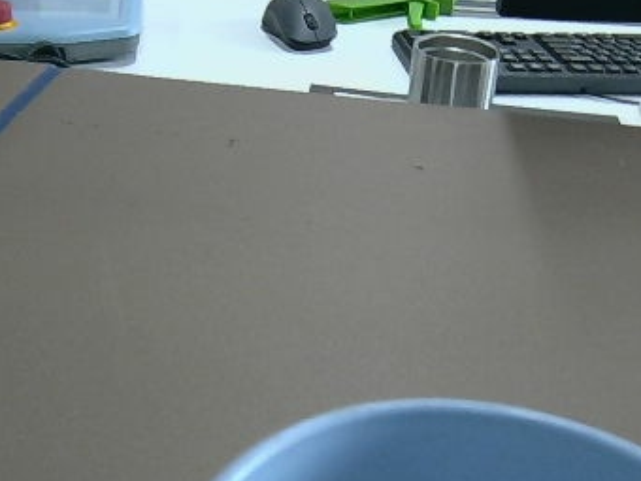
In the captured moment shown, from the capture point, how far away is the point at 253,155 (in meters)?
0.467

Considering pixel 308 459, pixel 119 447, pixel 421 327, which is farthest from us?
pixel 421 327

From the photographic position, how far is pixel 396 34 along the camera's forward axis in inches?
36.73

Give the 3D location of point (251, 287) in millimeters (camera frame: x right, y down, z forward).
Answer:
(-28, 20, 361)

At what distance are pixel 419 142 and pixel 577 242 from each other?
121mm

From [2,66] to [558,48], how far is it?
58.4cm

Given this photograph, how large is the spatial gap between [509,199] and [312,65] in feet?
1.536

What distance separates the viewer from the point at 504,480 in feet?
0.455

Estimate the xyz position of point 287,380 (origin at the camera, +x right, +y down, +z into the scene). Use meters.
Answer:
(-0.012, 0.050, 0.312)

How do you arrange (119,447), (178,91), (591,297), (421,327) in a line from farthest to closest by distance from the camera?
(178,91) > (591,297) > (421,327) > (119,447)

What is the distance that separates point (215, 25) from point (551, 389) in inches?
28.63

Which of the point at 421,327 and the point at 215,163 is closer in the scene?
the point at 421,327

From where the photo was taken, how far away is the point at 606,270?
389 millimetres

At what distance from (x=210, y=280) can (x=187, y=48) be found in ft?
1.879

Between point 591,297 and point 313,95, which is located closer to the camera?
point 591,297

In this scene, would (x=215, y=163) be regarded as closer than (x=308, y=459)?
No

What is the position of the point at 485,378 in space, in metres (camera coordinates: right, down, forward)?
(0.061, 0.051, 0.319)

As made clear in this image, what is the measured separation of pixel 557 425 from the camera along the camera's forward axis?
134mm

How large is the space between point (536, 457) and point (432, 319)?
21.3 centimetres

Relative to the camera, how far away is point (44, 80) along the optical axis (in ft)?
1.750

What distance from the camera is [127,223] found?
399mm

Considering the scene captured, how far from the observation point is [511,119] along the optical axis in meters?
0.531

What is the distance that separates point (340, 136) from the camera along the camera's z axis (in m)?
0.495
